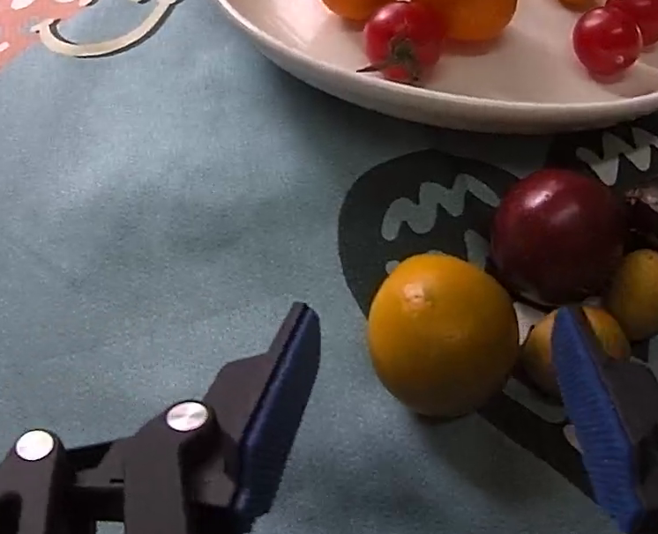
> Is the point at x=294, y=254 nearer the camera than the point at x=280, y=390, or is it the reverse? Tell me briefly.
Closer: the point at x=280, y=390
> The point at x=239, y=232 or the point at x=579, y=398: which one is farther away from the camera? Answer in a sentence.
That would be the point at x=239, y=232.
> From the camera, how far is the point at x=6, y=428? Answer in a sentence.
The camera is 14.0 centimetres from the point at x=6, y=428.
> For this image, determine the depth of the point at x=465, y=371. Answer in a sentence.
I'd say 12.0 centimetres.
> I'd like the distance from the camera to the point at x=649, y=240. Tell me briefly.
About 13.6 centimetres.
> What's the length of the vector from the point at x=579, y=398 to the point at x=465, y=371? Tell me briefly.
~3.0 centimetres
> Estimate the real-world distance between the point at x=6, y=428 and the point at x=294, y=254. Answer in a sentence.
The distance is about 10.9 centimetres.
